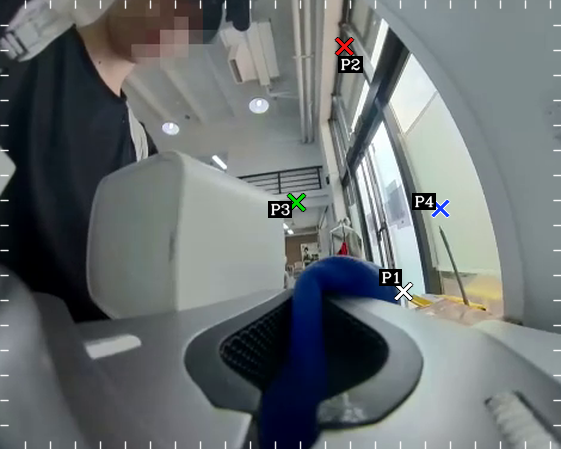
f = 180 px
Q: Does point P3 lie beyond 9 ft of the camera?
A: Yes
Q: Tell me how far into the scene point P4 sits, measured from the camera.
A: 3.2 ft
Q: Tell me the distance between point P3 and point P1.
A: 12.4 ft
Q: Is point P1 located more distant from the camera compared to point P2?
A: No
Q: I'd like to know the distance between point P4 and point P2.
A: 10.1 ft
